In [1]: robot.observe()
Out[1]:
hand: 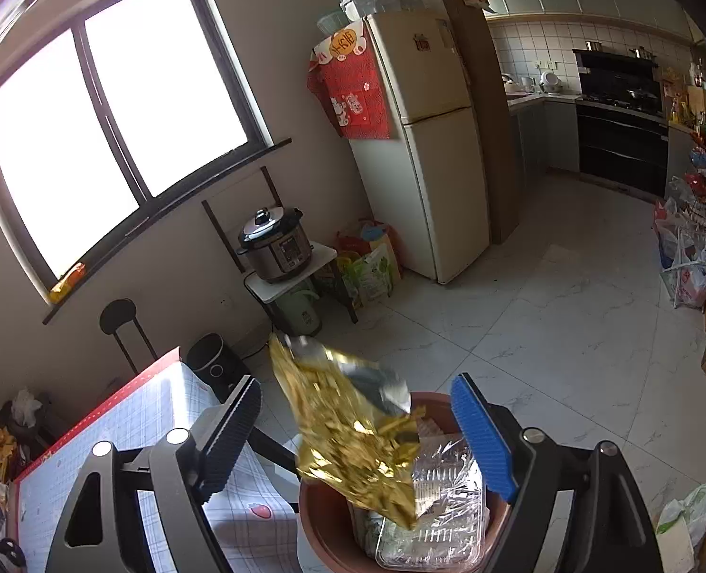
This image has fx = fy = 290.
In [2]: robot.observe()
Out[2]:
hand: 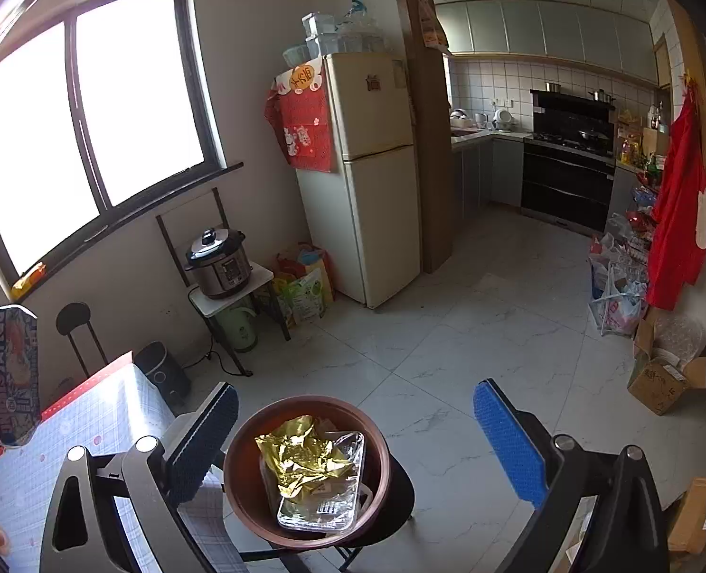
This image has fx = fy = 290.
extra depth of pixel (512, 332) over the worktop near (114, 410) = 965mm
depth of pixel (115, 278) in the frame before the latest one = 1040mm
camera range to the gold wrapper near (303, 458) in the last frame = 401mm
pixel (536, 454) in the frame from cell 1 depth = 60mm
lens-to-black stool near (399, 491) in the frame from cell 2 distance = 512mm
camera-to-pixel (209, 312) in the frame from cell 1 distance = 1418mm
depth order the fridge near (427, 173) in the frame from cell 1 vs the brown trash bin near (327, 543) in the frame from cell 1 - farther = the fridge
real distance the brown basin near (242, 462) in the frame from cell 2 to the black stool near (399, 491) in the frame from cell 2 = 343mm
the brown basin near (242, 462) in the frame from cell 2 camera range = 392mm
